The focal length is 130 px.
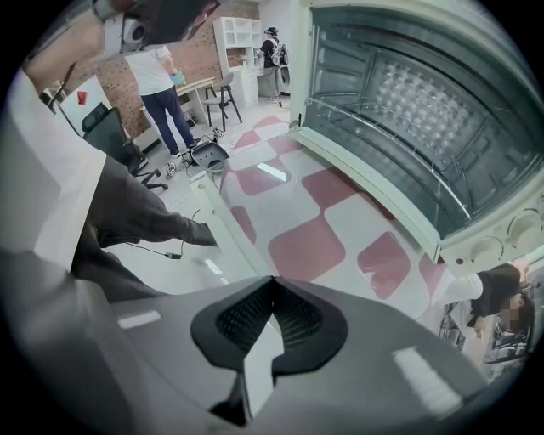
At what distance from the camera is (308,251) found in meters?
0.153

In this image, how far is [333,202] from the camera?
182 millimetres

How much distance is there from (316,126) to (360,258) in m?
0.245

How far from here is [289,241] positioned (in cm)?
16.1

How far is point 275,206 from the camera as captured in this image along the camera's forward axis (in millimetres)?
185

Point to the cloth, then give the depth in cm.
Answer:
[306,246], 15.6 cm

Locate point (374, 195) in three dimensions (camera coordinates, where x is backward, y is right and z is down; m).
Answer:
(-0.175, 0.159, -0.026)

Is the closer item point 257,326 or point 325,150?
point 257,326

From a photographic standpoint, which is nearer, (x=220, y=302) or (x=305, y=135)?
(x=220, y=302)

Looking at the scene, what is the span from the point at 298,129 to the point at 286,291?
266mm

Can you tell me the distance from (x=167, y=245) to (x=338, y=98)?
1.184 m

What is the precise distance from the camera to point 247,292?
0.077 metres

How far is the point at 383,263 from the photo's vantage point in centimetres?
13.5

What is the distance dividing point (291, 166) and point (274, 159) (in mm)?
36

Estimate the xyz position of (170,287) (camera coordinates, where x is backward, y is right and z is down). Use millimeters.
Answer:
(-638, -696, 504)

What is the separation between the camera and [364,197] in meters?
0.183

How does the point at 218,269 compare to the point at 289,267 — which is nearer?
the point at 289,267

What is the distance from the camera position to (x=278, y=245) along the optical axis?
6.26 inches
